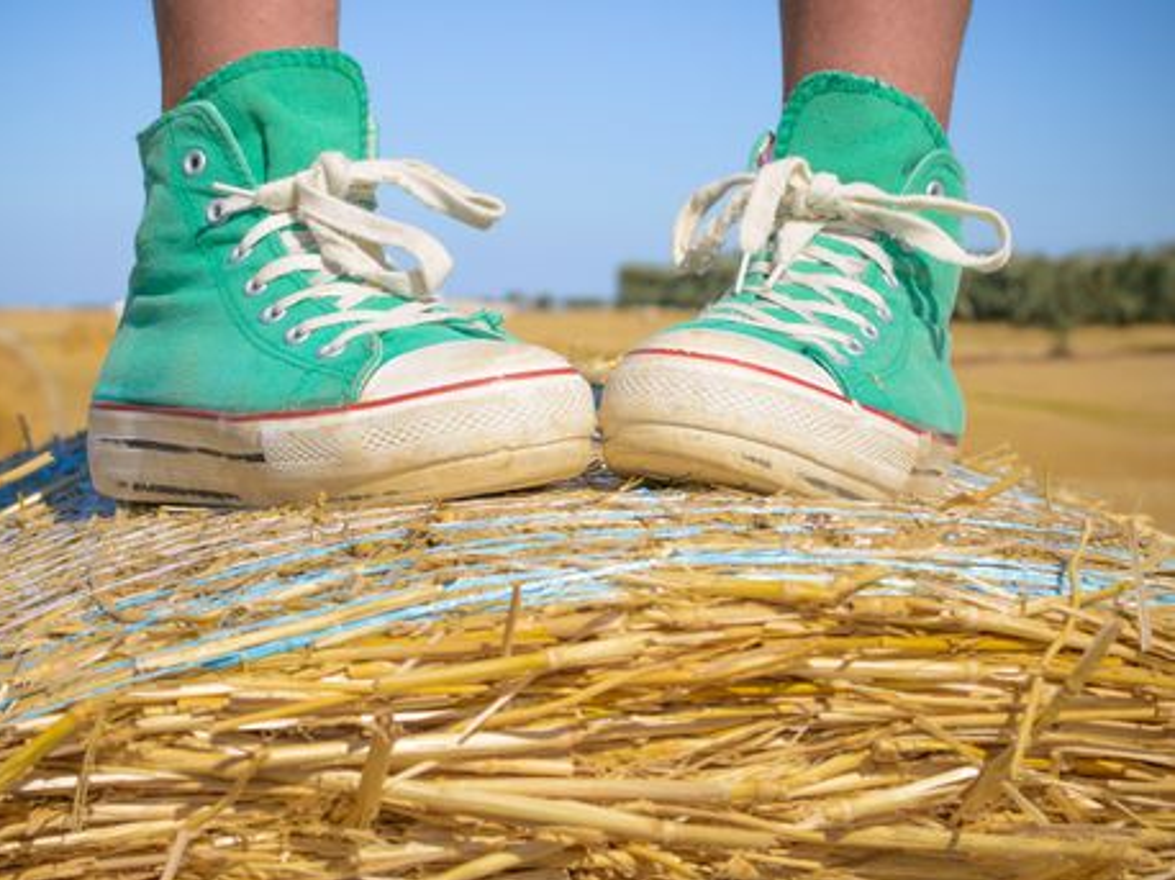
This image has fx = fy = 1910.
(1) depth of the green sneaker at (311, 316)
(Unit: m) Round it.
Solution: Estimated at 0.80 m.
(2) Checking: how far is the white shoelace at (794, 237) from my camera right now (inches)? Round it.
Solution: 33 in.
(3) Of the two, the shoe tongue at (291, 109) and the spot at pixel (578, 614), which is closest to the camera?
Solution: The spot at pixel (578, 614) is nearer.
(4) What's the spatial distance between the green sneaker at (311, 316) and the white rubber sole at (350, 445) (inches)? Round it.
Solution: roughly 3 in
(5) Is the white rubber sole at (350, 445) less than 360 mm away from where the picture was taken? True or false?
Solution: false
